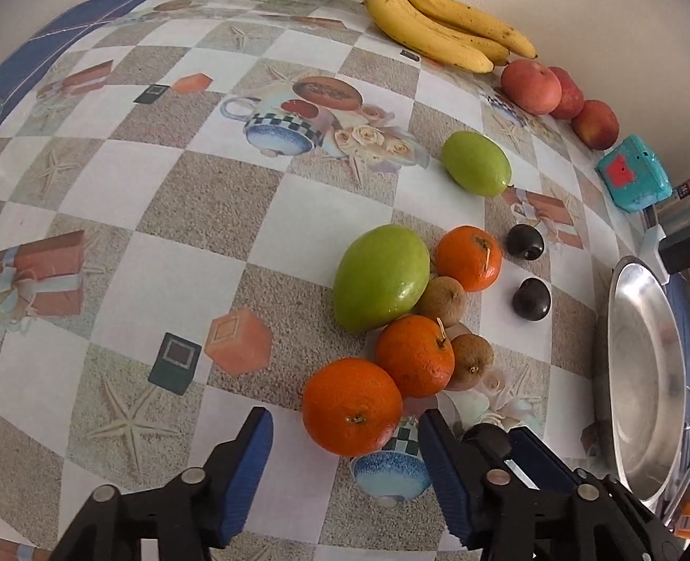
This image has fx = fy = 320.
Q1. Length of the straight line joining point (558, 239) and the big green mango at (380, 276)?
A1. roughly 19.2 cm

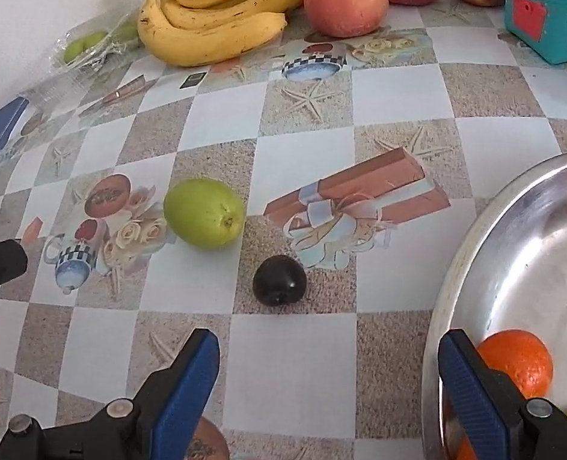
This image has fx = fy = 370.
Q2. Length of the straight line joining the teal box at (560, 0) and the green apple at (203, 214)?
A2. roughly 27.8 cm

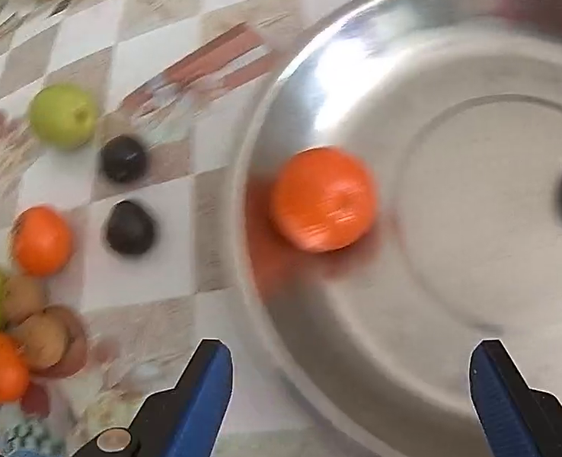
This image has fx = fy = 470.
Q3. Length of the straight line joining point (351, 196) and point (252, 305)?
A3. roughly 5.2 cm

